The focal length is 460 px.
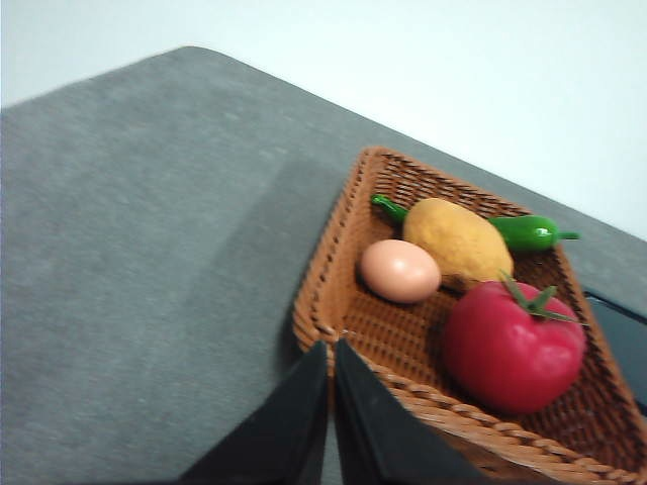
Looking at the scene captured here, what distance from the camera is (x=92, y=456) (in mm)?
189

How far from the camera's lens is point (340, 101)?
0.70 metres

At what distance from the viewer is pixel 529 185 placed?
0.73 m

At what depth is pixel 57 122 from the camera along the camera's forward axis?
36.9 centimetres

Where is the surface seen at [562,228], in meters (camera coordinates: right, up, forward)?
(0.323, 0.020, 0.645)

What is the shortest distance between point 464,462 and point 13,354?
0.707ft

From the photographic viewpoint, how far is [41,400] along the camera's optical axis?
0.651 ft

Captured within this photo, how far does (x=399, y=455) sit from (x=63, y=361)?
199mm

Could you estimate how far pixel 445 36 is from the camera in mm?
632

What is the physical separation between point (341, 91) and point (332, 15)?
0.336ft

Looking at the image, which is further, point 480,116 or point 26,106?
point 480,116

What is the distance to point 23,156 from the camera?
1.052 ft

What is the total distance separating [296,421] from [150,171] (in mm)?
326

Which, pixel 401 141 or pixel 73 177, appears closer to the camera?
pixel 73 177

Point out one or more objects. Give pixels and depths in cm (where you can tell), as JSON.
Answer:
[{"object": "tomato", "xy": [512, 346], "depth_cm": 24.5}, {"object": "basket", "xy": [333, 302]}, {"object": "egg", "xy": [399, 270], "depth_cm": 31.1}, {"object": "yellow-orange fruit", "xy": [458, 243], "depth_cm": 34.2}, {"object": "green pepper", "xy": [525, 233], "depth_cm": 39.2}]

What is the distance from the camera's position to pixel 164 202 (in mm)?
341

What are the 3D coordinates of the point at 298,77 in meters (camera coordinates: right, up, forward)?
(-0.048, 0.247, 0.686)

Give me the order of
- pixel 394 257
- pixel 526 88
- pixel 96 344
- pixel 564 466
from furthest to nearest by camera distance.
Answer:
pixel 526 88 → pixel 394 257 → pixel 96 344 → pixel 564 466
